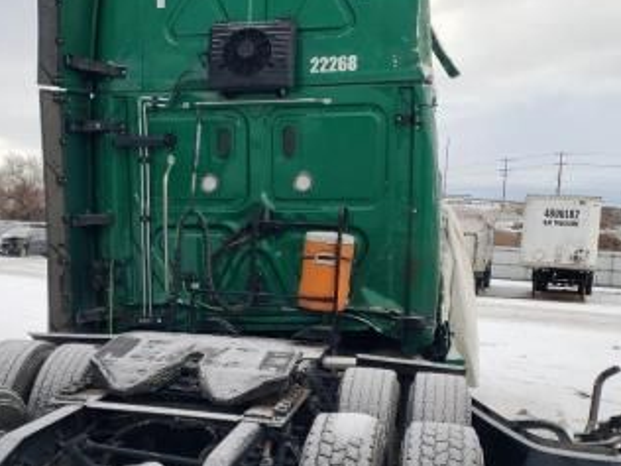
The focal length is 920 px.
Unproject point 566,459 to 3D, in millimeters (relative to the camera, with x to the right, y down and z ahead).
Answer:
(1269, 1126, 4633)

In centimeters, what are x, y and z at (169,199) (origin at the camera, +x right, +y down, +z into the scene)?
(-81, -19, 530)

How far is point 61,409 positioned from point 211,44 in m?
2.50

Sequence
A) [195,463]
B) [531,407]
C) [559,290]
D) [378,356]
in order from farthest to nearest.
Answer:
[559,290] > [531,407] > [378,356] > [195,463]

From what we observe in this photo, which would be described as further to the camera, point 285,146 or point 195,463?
point 285,146

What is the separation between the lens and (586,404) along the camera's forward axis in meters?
8.93

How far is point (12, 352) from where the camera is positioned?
4.48 m

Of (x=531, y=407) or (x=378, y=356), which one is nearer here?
(x=378, y=356)

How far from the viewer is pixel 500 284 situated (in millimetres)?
29030

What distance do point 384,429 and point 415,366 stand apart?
116 centimetres

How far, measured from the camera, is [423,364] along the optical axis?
4.50 meters

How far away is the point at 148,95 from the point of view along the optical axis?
5.29m

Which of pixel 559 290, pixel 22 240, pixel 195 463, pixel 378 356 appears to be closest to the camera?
pixel 195 463

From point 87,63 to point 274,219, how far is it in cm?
136

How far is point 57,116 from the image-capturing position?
198 inches

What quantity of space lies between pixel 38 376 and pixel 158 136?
5.28ft

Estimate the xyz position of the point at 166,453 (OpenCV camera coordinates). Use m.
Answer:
(-0.63, 0.96, 3.92)

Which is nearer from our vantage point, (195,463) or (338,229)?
(195,463)

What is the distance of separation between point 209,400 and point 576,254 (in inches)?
852

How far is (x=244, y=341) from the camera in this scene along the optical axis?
439 centimetres

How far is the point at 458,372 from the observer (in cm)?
449

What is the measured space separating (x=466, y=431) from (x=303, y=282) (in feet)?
6.31

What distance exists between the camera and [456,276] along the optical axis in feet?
21.3
